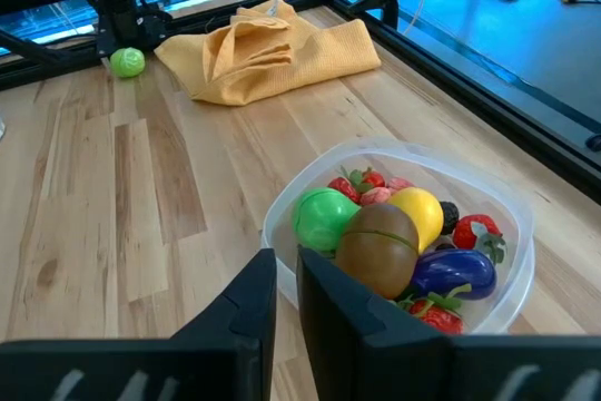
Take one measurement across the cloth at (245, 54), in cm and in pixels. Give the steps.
True size ≈ 27.8 cm
Opposite edges: (175, 74), (362, 22)
Size in pixels = √((362 − 175)² + (74 − 22)²) = 194 px
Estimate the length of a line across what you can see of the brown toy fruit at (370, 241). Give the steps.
True size ≈ 4.8 cm
Opposite edges: (345, 229), (414, 264)
Size in pixels = √((414 − 345)² + (264 − 229)²) = 77 px
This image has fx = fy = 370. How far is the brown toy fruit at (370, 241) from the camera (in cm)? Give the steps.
Distance = focal length × true size ÷ size in pixels = 370 × 4.8 ÷ 77 = 23.1 cm
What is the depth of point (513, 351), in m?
0.04
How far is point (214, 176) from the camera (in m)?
0.40
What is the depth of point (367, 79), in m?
0.49
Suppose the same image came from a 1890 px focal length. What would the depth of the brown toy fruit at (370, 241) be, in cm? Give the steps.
Distance = focal length × true size ÷ size in pixels = 1890 × 4.8 ÷ 77 = 117.8 cm
